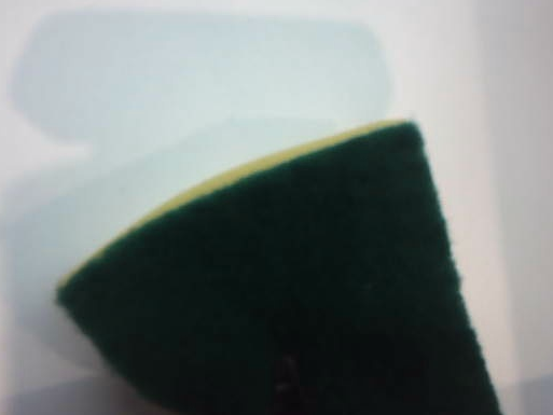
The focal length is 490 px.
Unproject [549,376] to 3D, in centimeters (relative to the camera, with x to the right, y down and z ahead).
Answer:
(7.0, 4.4, 12.4)

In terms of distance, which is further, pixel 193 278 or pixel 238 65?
pixel 238 65

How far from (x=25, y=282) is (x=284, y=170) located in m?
0.053

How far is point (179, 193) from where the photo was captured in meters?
0.101

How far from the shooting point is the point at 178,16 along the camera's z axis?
103 millimetres

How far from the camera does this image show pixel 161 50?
0.334 feet

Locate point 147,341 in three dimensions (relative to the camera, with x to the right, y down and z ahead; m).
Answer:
(-0.020, 0.021, 0.080)

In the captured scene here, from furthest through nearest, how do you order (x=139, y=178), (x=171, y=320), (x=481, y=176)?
1. (x=481, y=176)
2. (x=139, y=178)
3. (x=171, y=320)

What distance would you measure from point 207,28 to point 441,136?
0.061 metres

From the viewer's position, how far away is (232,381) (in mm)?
82

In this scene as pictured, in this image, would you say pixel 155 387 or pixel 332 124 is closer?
pixel 155 387

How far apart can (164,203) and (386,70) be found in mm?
60

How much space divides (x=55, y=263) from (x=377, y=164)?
0.206ft

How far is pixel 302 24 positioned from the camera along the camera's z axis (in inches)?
4.33

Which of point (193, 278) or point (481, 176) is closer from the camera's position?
point (193, 278)

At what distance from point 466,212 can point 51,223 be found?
93 mm

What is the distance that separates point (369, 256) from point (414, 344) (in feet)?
0.063

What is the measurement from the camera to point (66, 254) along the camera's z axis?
9.6 cm

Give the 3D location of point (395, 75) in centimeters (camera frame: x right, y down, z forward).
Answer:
(2.9, -3.2, 11.6)

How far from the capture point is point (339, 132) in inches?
4.39

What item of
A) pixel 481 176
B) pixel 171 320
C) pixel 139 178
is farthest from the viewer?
pixel 481 176

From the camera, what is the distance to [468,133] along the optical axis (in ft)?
0.396

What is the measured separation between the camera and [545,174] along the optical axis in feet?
0.415
